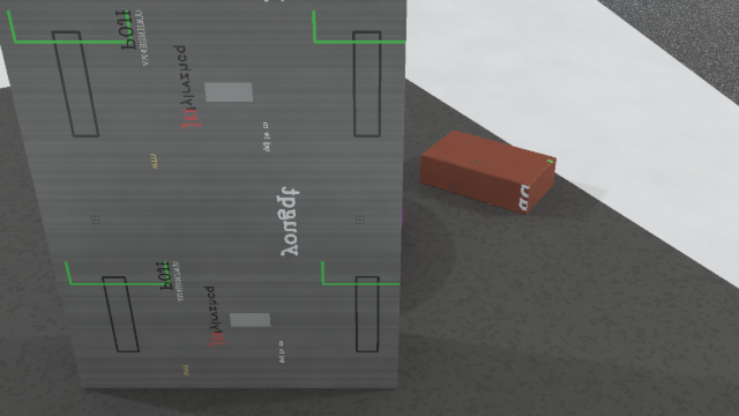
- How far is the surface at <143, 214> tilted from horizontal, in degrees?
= 90
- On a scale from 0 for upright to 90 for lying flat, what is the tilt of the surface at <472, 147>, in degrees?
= 90
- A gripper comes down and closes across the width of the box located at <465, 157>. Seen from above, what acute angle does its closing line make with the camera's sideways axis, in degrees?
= 57
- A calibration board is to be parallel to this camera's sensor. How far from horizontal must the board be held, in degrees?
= 59
